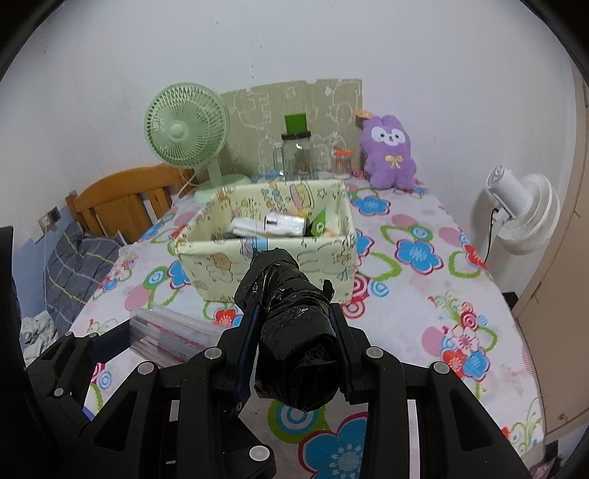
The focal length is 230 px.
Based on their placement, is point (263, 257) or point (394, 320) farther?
point (394, 320)

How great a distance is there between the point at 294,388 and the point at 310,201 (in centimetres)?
29.0

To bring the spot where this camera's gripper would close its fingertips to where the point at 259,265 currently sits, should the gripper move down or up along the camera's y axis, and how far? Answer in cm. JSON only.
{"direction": "up", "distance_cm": 2.9}

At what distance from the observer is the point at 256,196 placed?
34.0 centimetres

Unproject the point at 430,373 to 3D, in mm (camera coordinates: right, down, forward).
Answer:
(50, 44, 63)

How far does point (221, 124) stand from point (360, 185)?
1.200 feet

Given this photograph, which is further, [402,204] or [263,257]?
[402,204]

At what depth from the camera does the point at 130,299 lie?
0.304m

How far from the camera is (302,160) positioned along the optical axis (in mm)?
509

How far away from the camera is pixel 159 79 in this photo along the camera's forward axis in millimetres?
487

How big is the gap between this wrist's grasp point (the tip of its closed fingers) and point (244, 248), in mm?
105

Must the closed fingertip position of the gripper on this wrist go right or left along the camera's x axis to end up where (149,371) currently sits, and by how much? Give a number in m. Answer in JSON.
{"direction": "left", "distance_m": 0.052}

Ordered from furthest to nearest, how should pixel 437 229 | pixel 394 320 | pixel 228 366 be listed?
pixel 437 229, pixel 394 320, pixel 228 366

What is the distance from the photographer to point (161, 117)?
14.90 inches

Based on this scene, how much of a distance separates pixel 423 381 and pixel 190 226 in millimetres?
275

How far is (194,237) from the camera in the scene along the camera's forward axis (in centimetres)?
26.4

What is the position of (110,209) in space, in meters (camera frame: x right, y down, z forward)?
(-0.864, -0.205, 0.807)

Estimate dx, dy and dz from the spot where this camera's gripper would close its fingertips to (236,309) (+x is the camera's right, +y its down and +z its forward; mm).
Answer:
(-72, 35, 145)

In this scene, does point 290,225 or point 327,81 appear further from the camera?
point 327,81

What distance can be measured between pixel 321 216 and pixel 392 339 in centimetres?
17.2

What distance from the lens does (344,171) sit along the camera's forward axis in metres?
0.575

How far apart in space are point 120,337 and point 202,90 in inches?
18.64

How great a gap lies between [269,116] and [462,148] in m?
0.617

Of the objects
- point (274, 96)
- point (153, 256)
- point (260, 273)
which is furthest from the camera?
point (274, 96)

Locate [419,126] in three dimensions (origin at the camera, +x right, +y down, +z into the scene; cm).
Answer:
(37.5, -37.1, 51.7)

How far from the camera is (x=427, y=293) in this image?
0.253m

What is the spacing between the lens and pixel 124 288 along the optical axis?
328 mm
